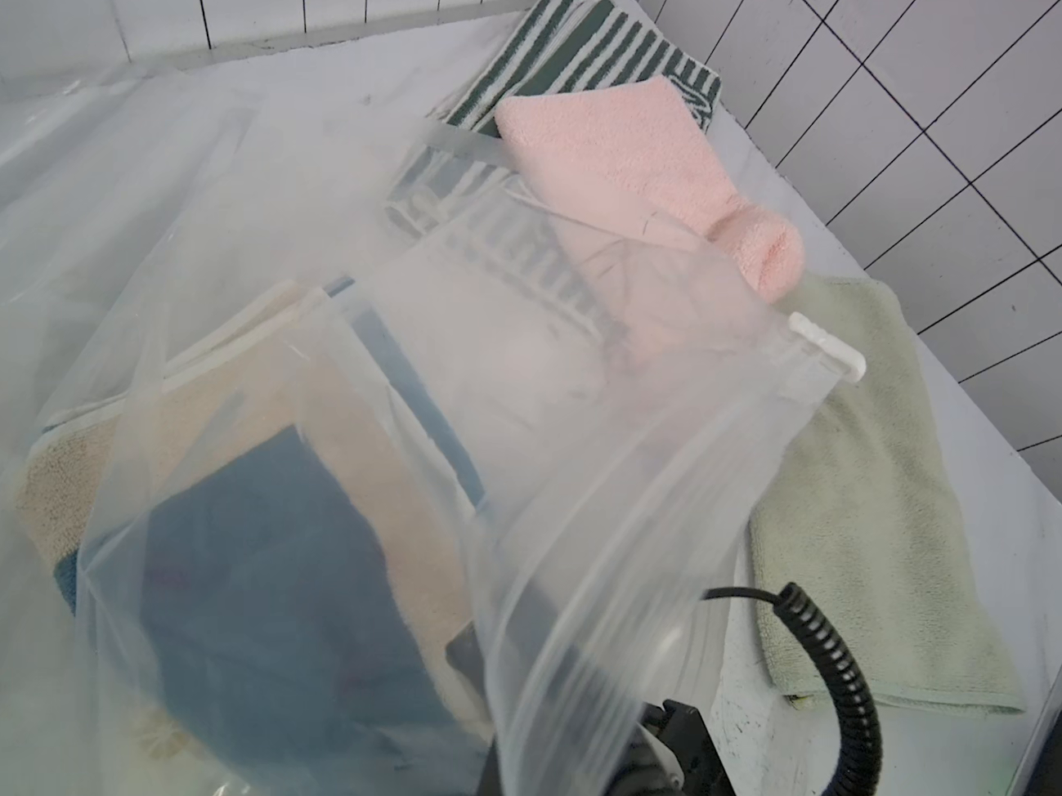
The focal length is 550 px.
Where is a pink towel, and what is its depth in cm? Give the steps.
Position in the image: (623, 131)
Edges: (534, 95), (797, 232)
Size in pixels = sqrt((797 - 534)**2 + (232 - 95)**2) = 297 px
Real size ~ 22.2 cm
Depth = focal length * real size / size in pixels = 550 * 22.2 / 297 = 41.1 cm
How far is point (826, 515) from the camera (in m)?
0.39
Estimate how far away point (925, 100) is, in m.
0.46
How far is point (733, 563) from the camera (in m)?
0.36
